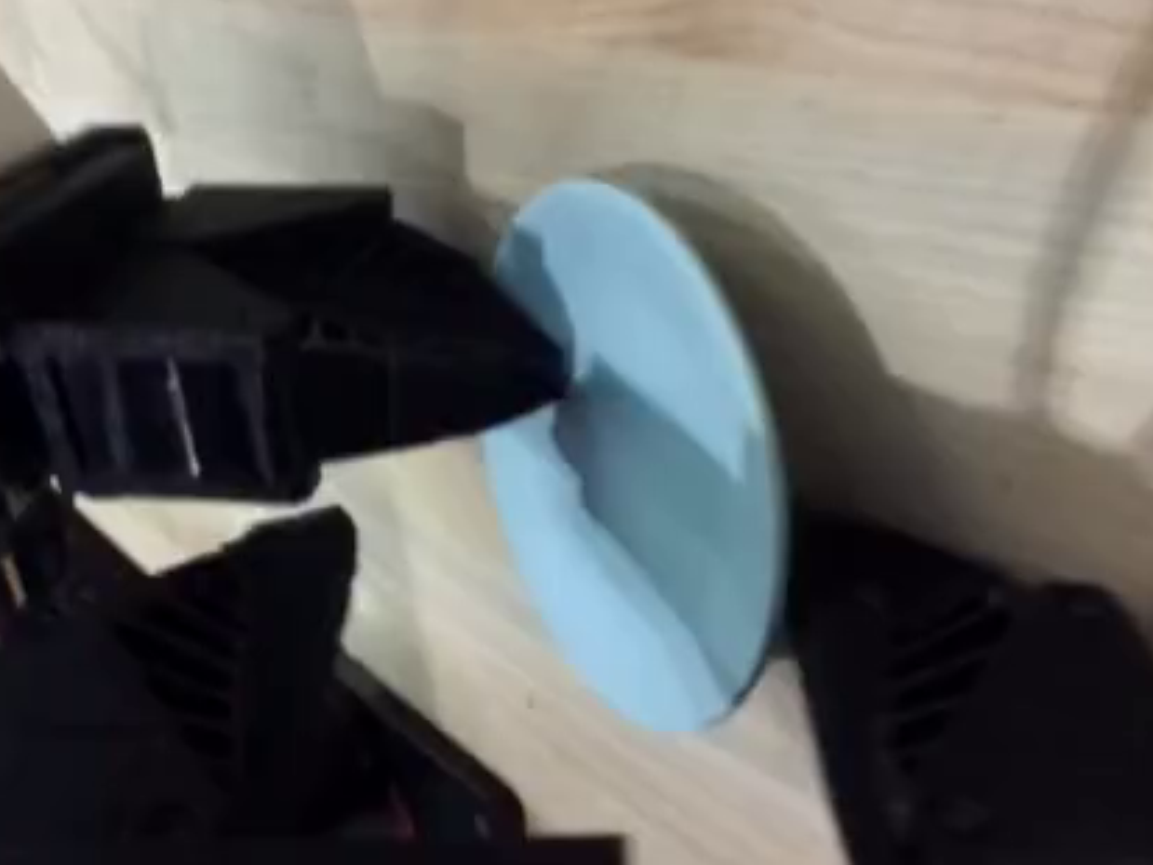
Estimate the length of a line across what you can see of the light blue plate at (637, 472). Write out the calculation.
Real span ≈ 11.1 cm
Opposite edges: (564, 183), (700, 727)
Span in the image = √((700 − 564)² + (727 − 183)²) = 561 px
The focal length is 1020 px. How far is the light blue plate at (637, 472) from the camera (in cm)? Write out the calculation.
Depth = focal length × real span ÷ span in the image = 1020 × 11.1 ÷ 561 = 20.2 cm
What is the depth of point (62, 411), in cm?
19.6
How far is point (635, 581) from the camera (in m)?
0.218
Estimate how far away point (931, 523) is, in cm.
18.5
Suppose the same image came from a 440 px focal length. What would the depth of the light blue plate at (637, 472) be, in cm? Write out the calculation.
Depth = focal length × real span ÷ span in the image = 440 × 11.1 ÷ 561 = 8.7 cm
